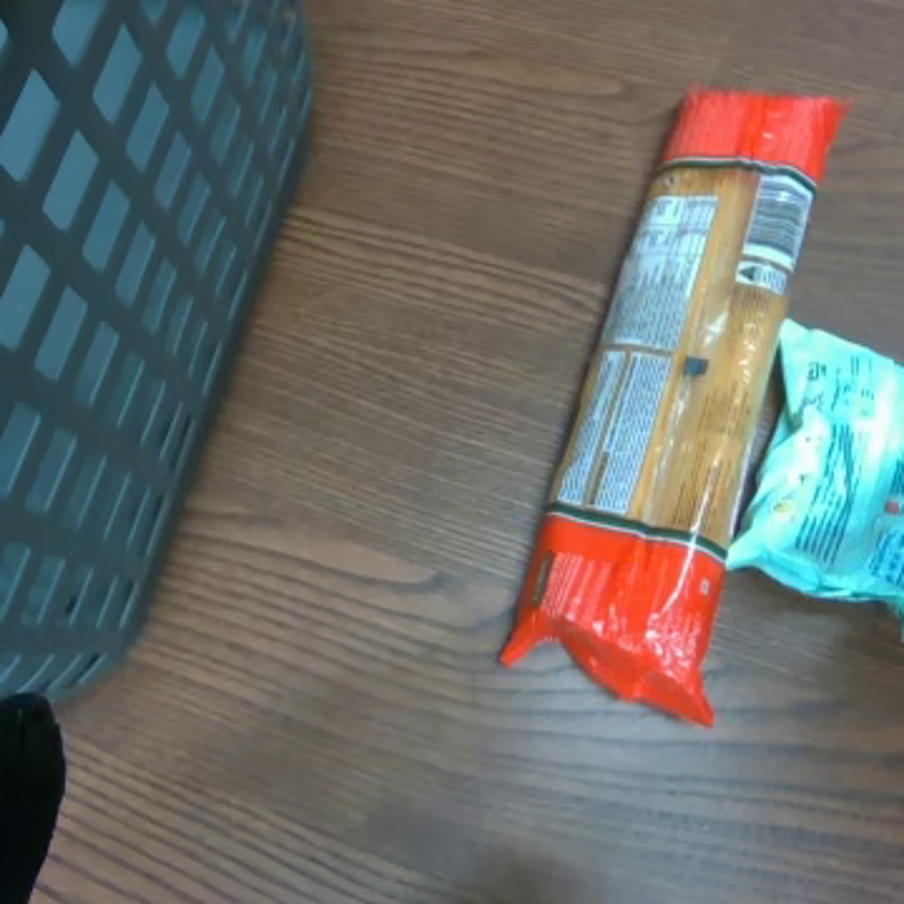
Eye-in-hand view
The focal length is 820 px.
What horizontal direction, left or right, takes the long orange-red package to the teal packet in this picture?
Right
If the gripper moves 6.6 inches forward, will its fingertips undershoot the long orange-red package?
Yes
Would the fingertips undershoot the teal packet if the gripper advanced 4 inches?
Yes
